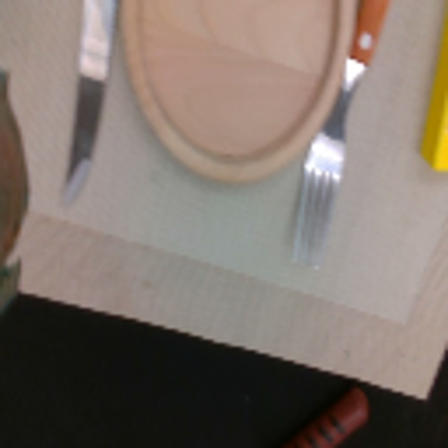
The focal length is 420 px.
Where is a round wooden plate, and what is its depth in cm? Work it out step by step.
Position in the image: (236, 92)
Edges: (138, 91), (334, 91)
Apparent size = 334 - 138 = 196 px
Physical size ~ 12.0 cm
Distance from the camera = focal length * physical size / apparent size = 420 * 12.0 / 196 = 25.7 cm
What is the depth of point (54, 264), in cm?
31.0
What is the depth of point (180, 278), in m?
0.31
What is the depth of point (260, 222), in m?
0.29
